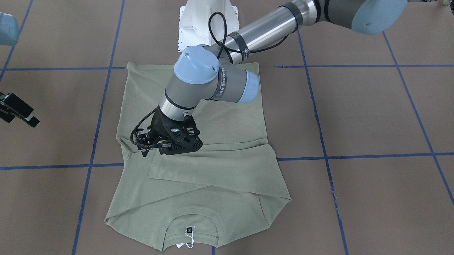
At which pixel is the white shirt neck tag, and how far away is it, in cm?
(188, 232), 73.7 cm
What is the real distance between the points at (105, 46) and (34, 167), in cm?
53.2
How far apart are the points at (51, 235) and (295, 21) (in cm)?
92.1
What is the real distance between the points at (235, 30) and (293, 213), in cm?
77.8
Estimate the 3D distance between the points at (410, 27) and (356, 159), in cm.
77.0
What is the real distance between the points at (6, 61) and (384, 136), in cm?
147.7
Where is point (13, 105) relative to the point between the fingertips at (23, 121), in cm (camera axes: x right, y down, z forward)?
5.3, -3.3, -8.9
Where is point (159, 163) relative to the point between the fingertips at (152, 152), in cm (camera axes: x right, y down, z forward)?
-2.0, 4.9, 14.3
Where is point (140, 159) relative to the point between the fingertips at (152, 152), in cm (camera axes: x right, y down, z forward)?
-8.5, 3.7, 14.4
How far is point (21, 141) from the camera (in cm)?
83.5
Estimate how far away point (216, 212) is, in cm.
76.0
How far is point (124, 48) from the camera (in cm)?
101.9
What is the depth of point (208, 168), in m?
0.817
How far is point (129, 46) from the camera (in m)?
1.023
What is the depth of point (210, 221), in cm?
75.1
